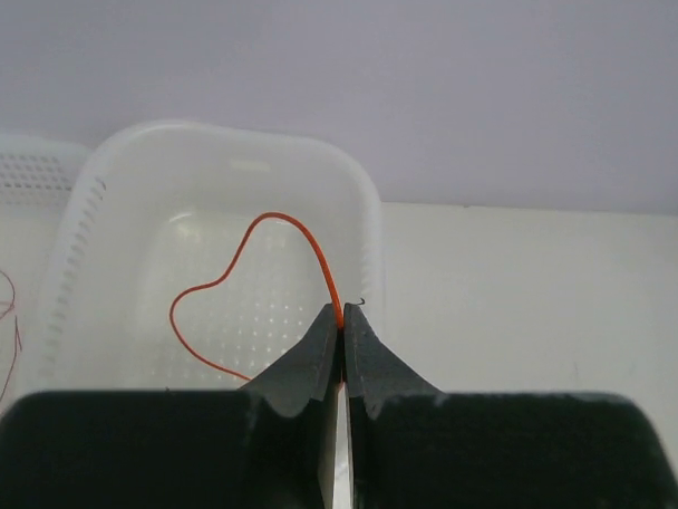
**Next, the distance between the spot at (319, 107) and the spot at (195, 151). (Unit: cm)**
Around 14.5 cm.

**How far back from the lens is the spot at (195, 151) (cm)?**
47.8 cm from the camera.

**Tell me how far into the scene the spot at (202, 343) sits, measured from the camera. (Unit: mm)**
I'd estimate 509 mm.

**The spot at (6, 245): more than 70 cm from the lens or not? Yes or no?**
No

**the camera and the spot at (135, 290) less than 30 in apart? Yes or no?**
Yes

